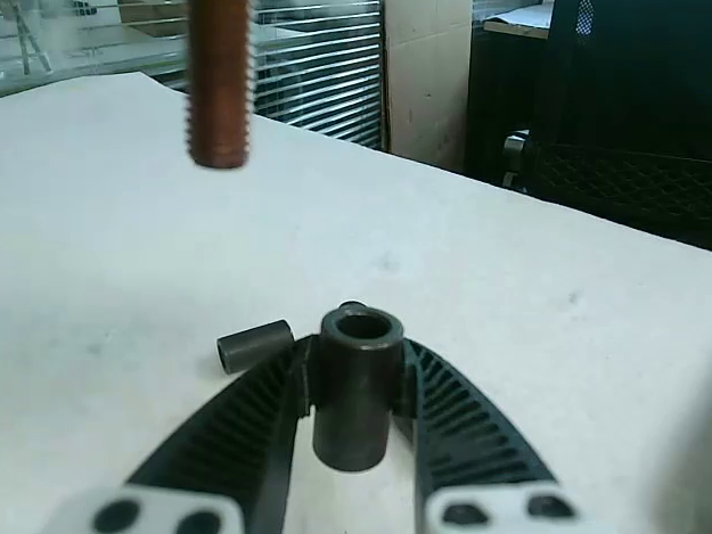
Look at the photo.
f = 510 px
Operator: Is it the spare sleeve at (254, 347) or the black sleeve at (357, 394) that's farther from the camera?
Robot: The spare sleeve.
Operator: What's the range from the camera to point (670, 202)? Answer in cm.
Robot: Approximately 69 cm.
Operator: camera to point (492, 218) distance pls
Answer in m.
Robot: Approximately 0.42 m.
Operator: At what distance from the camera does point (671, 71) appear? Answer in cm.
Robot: Approximately 64 cm.
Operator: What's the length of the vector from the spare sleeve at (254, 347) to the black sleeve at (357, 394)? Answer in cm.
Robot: Approximately 13 cm.
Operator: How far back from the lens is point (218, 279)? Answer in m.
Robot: Approximately 0.31 m.
